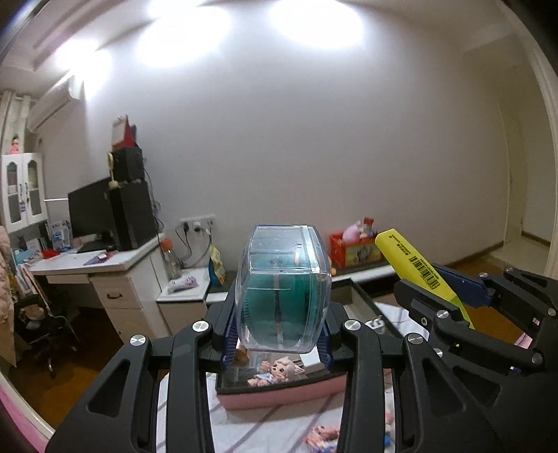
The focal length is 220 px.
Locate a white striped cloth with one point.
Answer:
(272, 432)

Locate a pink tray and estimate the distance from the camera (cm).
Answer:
(279, 396), 21.8 cm

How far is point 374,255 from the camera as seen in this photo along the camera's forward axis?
4.043 ft

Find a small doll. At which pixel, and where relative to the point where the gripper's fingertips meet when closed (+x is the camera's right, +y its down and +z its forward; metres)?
[275,371], offset (0.002, 0.163, 0.123)

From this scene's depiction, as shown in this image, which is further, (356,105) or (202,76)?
(356,105)

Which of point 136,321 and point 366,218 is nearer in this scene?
point 136,321

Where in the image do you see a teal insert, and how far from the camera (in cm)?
(282,289), 6.7 cm

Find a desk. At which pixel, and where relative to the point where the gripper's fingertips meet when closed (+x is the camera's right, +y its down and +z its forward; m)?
(104, 272), offset (-0.836, 0.176, 0.674)

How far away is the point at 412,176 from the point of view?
135.5 centimetres

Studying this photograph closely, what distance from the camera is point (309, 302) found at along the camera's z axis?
6.6 centimetres

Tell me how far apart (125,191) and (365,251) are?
4.661 ft

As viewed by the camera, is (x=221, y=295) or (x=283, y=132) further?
(x=283, y=132)

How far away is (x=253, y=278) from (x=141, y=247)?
3.923 feet

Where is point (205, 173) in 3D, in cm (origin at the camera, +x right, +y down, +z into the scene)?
(-41.8, -34.5, 125.0)

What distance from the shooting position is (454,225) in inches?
58.60

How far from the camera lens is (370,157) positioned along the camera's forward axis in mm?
1301

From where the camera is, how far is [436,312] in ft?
0.269

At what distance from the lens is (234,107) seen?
1161 millimetres

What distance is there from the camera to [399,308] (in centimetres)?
37.8

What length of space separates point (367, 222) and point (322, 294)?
1.444 meters

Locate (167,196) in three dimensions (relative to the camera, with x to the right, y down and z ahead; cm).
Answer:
(-68.4, -21.8, 126.2)

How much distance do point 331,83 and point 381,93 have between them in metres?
0.404
